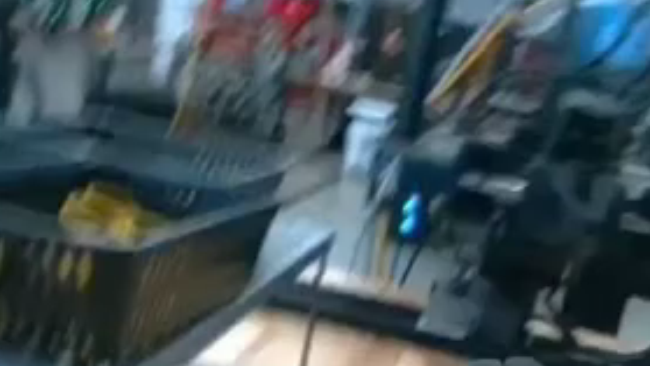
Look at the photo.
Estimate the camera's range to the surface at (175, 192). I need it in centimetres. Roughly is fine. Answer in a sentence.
The depth of the surface at (175, 192) is 42 cm.
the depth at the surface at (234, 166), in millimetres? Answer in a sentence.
The surface at (234, 166) has a depth from the camera of 529 mm.
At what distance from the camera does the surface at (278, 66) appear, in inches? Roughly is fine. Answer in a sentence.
From the viewpoint of this photo, the surface at (278, 66) is 167 in away.
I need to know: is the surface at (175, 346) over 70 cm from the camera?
no
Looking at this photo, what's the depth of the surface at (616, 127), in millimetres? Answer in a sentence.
The estimated depth of the surface at (616, 127) from the camera is 567 mm.
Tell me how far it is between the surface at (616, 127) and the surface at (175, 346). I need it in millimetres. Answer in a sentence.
distance from the surface at (616, 127) to the surface at (175, 346) is roughly 391 mm
